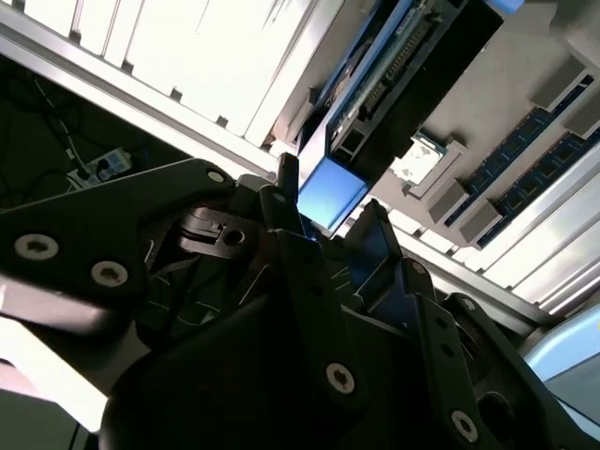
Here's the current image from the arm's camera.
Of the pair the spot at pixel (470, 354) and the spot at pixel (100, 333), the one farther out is the spot at pixel (470, 354).
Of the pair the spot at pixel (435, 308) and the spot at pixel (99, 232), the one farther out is the spot at pixel (435, 308).
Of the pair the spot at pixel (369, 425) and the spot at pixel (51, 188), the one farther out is the spot at pixel (51, 188).
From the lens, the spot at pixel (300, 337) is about 6.9 centimetres away.
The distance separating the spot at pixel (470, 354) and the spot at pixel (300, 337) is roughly 6.3 centimetres.
